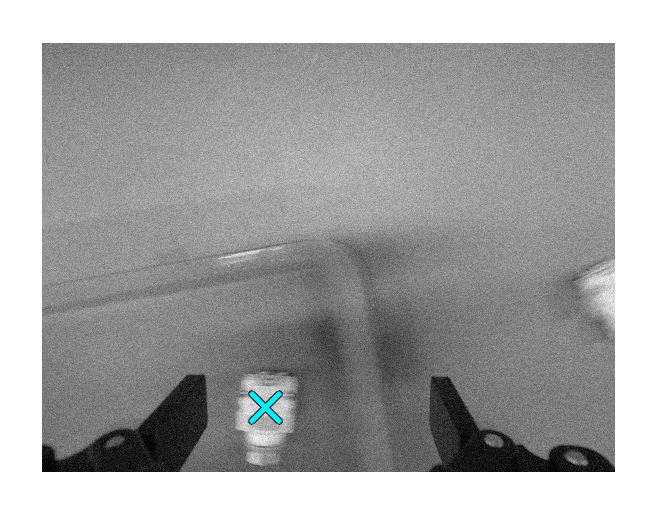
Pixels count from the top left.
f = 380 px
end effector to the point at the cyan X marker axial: 12.0 centimetres
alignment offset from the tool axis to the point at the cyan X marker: left: 5.0 centimetres, down: 7.7 centimetres
